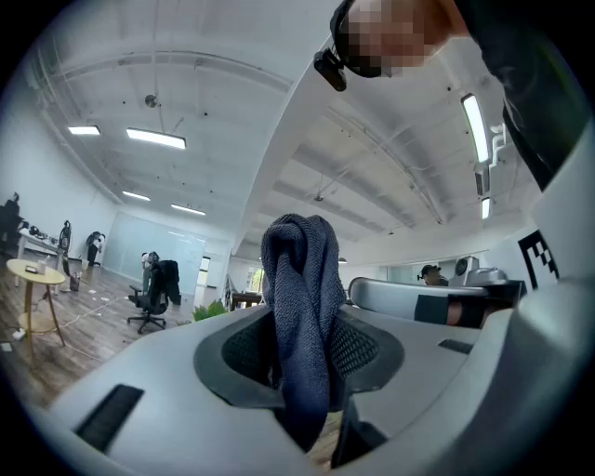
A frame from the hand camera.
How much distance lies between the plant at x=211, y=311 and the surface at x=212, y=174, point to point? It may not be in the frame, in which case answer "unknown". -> 12.9 ft.
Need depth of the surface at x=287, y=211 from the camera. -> 16.5 ft.
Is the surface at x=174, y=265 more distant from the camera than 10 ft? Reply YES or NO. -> NO.
